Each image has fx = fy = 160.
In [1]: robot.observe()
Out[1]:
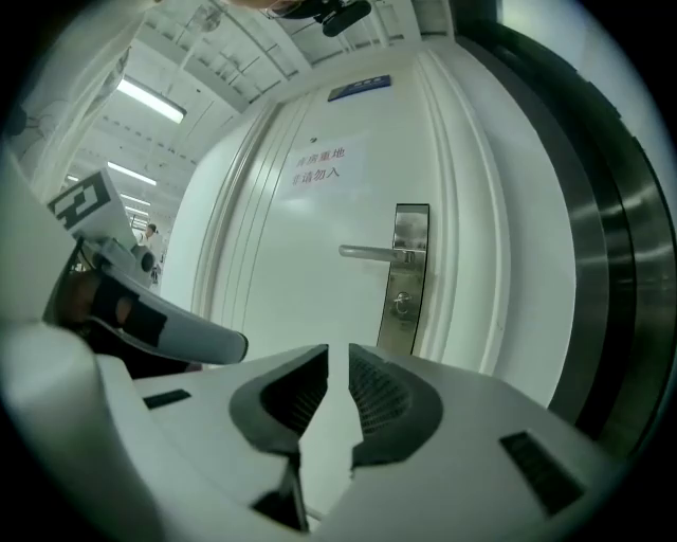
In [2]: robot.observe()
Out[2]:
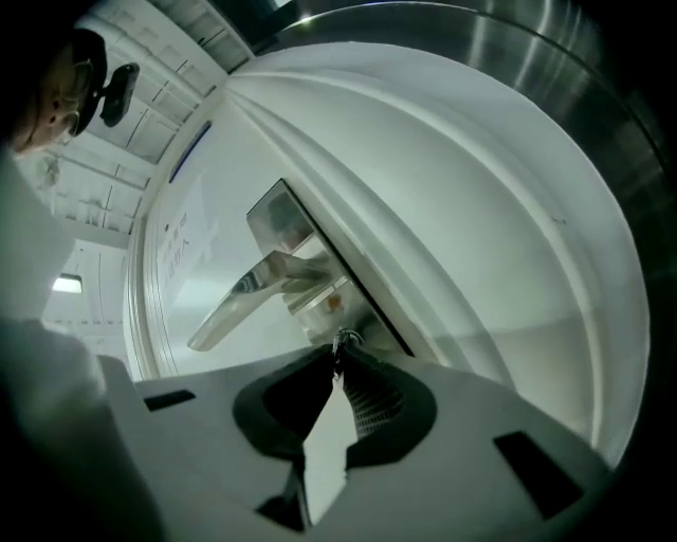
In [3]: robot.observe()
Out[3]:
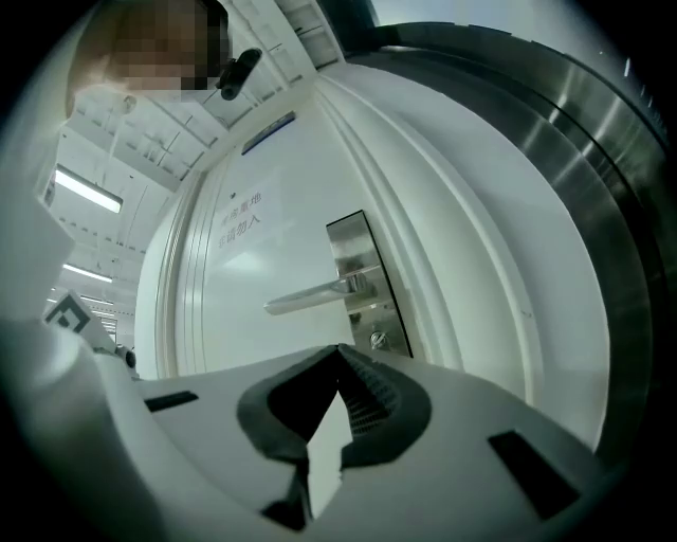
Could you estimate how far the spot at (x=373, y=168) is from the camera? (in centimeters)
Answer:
~23 centimetres
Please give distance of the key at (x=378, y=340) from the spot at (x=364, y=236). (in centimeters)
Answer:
~15 centimetres
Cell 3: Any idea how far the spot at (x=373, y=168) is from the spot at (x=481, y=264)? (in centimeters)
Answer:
~21 centimetres
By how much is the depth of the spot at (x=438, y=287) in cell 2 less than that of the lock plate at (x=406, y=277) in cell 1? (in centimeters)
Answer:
20 centimetres
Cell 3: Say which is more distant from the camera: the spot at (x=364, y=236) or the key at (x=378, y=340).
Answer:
the spot at (x=364, y=236)
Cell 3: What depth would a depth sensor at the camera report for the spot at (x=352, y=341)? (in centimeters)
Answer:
~21 centimetres
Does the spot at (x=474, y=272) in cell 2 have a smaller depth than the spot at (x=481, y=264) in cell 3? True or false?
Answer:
true
